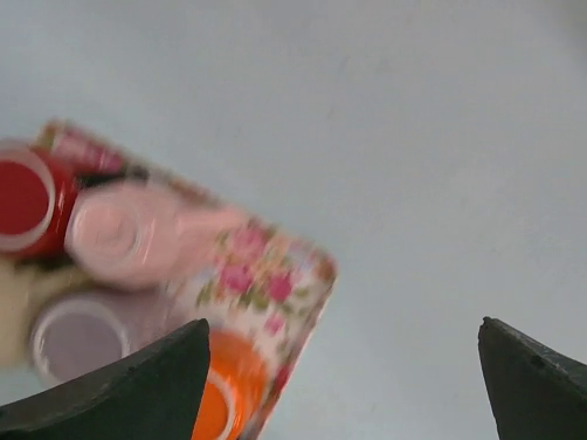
- TCP approach distance the tray at pixel <263, 276> (mm): 184
- the tray at pixel <263, 276> lateral offset from jaws (mm): 76 left
